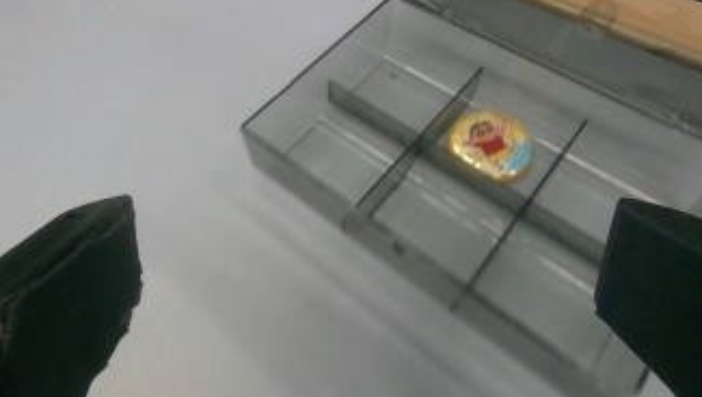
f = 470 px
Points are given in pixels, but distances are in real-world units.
Prompt: Distance of the spot at (495, 111) relative to the spot at (160, 307)? Reply in plain English.
Response: They're about 20.5 centimeters apart.

Prompt: Going by depth from the camera, is the spot at (204, 320) the nearer one relative to the spot at (245, 33)? Write 1 for yes and 0 for no.
Response: 1

Prompt: Please tell me the depth of the spot at (160, 333) as seen from the camera. Reply in plain English.
Response: 21.0 centimeters.

Prompt: Which is farther out, the spot at (275, 311) or the spot at (495, 111)? Reply in plain English.
Response: Farther: the spot at (495, 111)

